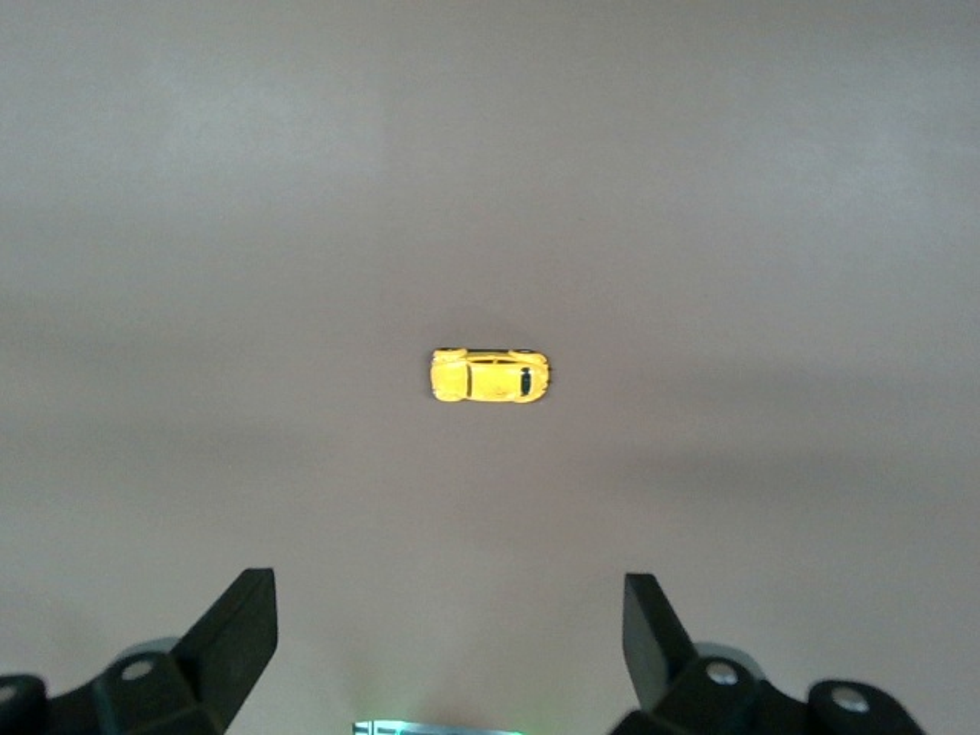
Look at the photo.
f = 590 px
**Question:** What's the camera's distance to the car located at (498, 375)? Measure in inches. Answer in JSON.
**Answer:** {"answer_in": 20.3}

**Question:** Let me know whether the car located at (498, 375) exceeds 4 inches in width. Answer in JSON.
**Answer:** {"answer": false}

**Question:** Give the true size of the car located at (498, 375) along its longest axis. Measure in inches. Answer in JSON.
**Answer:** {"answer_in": 4.1}

